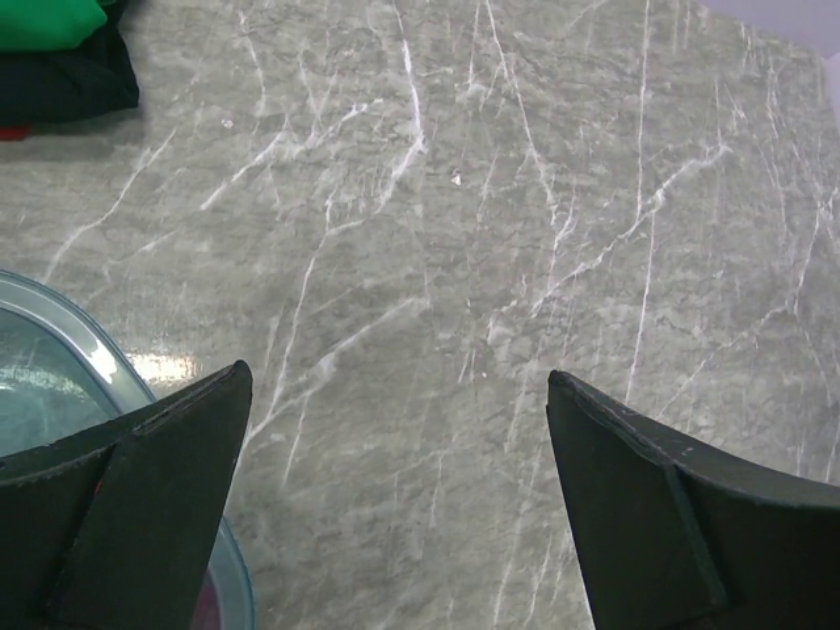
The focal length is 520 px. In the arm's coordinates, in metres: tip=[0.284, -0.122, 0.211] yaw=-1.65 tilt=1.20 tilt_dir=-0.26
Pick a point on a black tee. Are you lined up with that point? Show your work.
Black tee: at (72, 84)
Where the gripper would land if lowered vertically: (278, 423)
Offset right in the picture ≈ -0.133 m
Offset up in the picture ≈ 0.168 m
Picture right, in the arm's axes = (cos(yaw), sin(yaw)) = (cos(-1.65), sin(-1.65)) = (-0.079, -0.997)
Picture up, in the arm's axes = (-sin(yaw), cos(yaw)) = (0.997, -0.079)
Move = offset right * picture right + offset up * picture up = -0.133 * (-0.079, -0.997) + 0.168 * (0.997, -0.079) = (0.178, 0.119) m
Goal = tip + move = (0.284, -0.122) + (0.178, 0.119) = (0.462, -0.003) m
Length of the move = sqrt(0.178^2 + 0.119^2) = 0.214 m
Lined up (within 0.02 m)? 0.214 >= 0.02, so no
